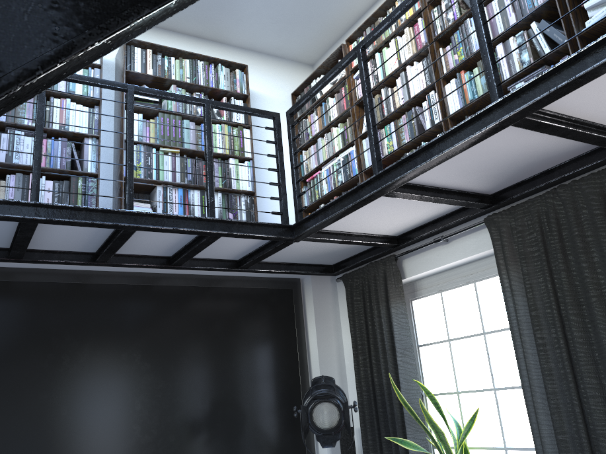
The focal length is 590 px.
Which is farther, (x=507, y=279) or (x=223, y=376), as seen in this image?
(x=223, y=376)

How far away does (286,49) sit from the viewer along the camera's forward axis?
5.38 m

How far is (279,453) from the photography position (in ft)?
14.6

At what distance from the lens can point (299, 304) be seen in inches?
194

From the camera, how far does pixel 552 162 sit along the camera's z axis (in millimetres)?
3139

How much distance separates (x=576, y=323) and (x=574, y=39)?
143cm

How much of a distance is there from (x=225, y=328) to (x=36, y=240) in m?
1.56

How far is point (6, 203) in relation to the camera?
9.86 ft

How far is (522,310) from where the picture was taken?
129 inches

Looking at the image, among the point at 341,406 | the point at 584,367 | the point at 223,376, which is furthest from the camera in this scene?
the point at 223,376

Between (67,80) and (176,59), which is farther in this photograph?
(176,59)

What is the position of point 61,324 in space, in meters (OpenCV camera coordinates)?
(-1.63, 0.66, 3.94)

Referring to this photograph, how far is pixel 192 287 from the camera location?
4499 mm

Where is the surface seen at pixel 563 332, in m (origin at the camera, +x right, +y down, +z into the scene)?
(1.33, 0.54, 3.05)

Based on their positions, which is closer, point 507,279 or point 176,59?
point 507,279

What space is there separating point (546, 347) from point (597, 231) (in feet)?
2.19

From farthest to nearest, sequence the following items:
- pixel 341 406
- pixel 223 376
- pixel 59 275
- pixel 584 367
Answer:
pixel 223 376 > pixel 59 275 > pixel 341 406 > pixel 584 367

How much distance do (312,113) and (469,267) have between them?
81.4 inches

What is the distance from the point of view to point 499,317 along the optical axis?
372 cm

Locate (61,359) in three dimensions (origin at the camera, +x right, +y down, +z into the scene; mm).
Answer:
(-1600, 881, 3881)

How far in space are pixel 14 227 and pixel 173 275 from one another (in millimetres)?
1329

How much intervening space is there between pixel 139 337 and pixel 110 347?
0.21 metres

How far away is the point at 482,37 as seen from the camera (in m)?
2.55
